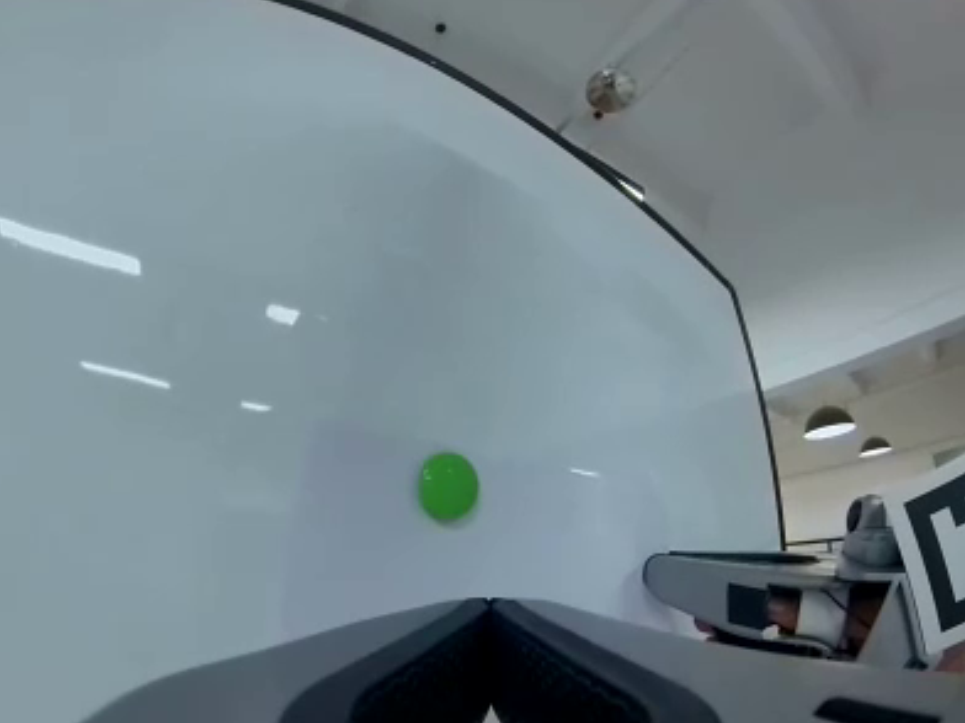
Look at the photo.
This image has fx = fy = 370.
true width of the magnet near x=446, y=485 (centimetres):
3.0
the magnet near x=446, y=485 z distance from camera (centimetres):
16.5
